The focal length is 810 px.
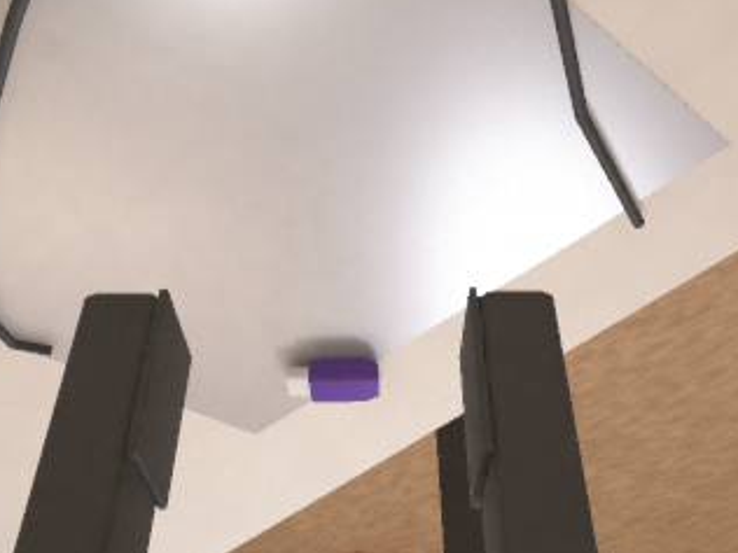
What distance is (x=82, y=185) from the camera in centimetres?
26.5

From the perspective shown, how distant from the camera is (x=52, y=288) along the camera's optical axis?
309 mm

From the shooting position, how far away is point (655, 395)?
2162 mm

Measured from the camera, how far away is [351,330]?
1.092 feet

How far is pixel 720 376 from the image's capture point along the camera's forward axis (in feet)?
6.854

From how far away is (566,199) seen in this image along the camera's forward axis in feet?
0.891

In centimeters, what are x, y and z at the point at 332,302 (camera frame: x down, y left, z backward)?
(0.9, 1.4, -31.7)

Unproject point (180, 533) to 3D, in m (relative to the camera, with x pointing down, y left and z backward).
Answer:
(0.152, 0.112, -0.505)

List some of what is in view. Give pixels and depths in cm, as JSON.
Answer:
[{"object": "plug", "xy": [335, 379], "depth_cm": 34.3}]

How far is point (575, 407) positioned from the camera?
220.9 cm

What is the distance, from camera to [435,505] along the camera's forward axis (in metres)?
2.717
